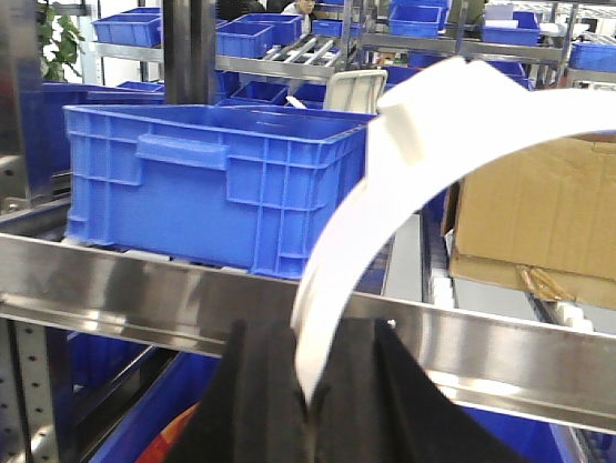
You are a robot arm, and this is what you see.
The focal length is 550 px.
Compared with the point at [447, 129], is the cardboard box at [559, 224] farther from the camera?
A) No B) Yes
B)
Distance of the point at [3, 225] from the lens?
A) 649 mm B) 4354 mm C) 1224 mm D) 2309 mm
A)
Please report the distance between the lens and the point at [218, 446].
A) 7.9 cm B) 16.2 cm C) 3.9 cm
A)
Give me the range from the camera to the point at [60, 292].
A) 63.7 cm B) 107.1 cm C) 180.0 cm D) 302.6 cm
A)
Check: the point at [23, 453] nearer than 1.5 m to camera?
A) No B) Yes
B)
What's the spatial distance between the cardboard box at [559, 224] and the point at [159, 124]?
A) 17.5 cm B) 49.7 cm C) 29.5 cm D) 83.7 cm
B)
